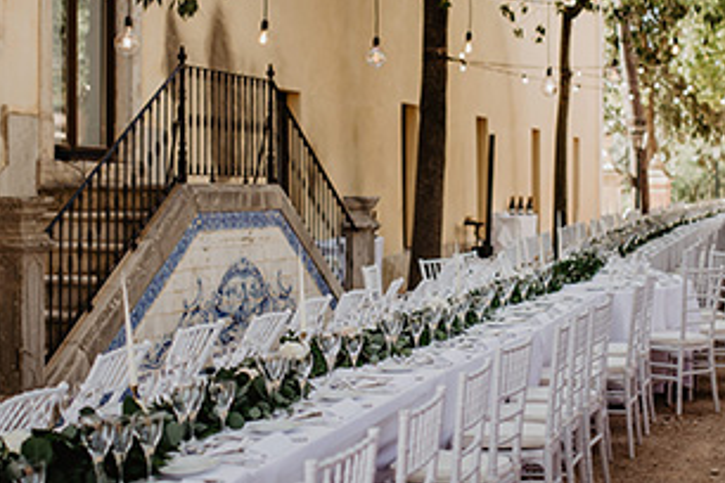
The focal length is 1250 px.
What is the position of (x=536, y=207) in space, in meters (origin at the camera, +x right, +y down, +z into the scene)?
(4.04, -0.79, 28.70)

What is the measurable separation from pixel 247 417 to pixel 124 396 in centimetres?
49

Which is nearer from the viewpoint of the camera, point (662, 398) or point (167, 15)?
point (662, 398)

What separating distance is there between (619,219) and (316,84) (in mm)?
7501

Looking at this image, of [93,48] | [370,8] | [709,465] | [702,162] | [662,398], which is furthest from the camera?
[702,162]

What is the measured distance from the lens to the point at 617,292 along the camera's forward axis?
962 cm

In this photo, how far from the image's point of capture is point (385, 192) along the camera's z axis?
63.0 ft

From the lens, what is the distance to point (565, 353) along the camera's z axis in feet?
21.2

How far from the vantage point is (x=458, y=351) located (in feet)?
22.6

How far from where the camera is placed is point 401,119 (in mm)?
19866

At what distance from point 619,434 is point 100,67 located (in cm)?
679

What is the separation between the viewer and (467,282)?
10.1 m

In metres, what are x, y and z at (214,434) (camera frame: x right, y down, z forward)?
(-0.56, 0.73, 4.88)

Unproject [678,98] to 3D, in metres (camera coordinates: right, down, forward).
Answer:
(9.34, -4.22, 36.06)

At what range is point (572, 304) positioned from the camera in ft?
29.5

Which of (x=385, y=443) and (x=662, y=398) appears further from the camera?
(x=662, y=398)

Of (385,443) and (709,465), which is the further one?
(709,465)

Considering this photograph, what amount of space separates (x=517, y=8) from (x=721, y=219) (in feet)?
22.8

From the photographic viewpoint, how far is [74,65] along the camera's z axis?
40.8 feet

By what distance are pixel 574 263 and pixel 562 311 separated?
92.1 inches

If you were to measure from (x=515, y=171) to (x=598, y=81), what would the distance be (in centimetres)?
805

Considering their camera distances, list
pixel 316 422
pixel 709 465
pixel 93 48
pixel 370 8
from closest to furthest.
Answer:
pixel 316 422, pixel 709 465, pixel 93 48, pixel 370 8

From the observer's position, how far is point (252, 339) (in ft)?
26.4
